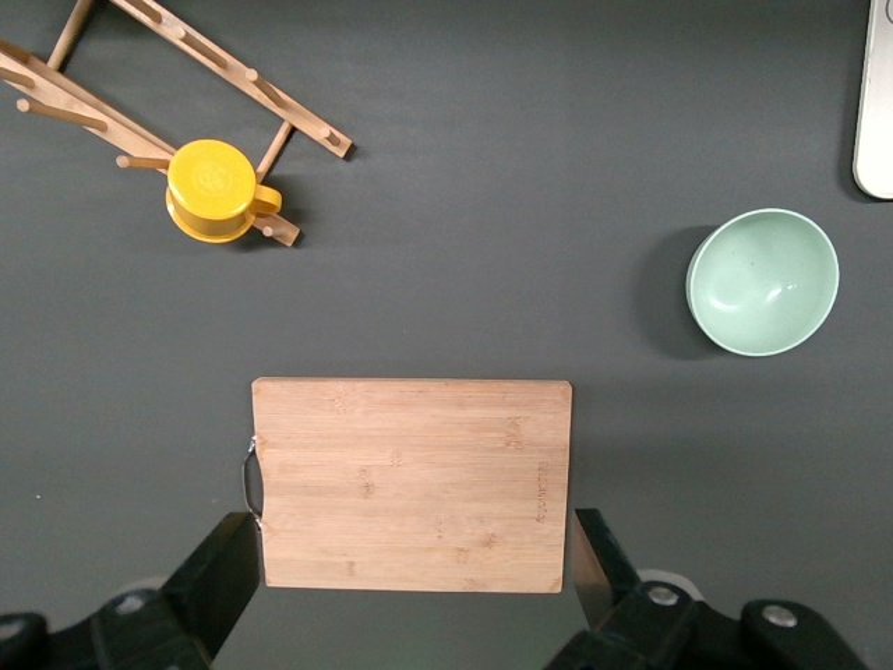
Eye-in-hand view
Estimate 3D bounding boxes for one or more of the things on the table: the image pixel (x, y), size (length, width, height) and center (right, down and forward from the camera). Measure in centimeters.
light green bowl: [763, 281], [12.9, 12.2, 5.0], [29.9, -4.9, 51.6] cm

